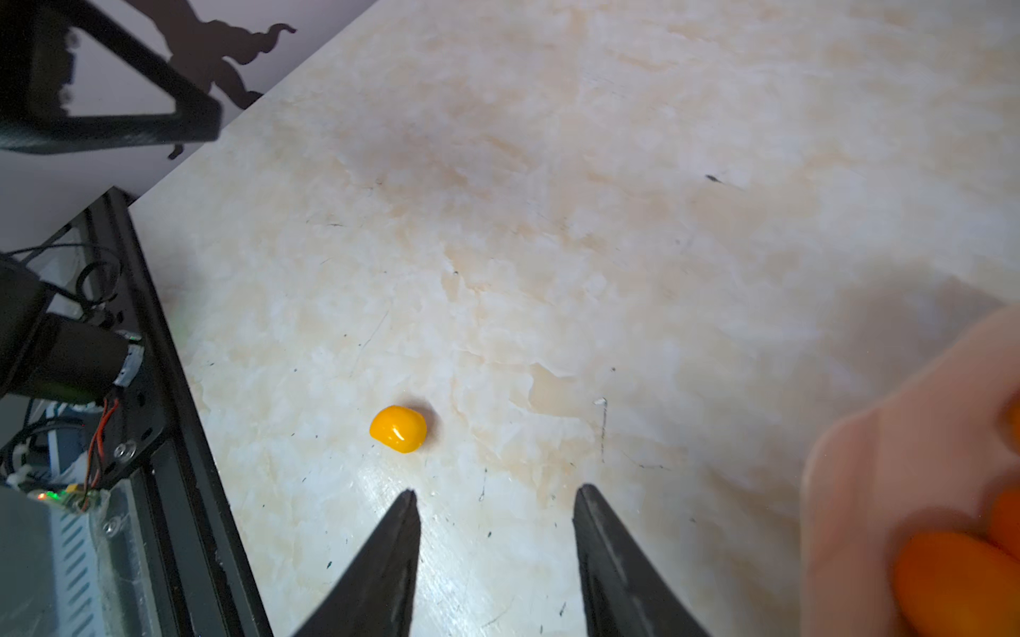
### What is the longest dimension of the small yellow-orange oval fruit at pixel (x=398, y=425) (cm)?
My estimate is 3.6 centimeters.

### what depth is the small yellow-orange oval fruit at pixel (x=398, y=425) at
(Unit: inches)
9.1 inches from the camera.

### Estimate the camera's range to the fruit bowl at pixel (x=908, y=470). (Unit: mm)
Depth: 156 millimeters.

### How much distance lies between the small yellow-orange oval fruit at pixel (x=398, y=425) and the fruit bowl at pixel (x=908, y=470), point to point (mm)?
Just about 255 millimeters.

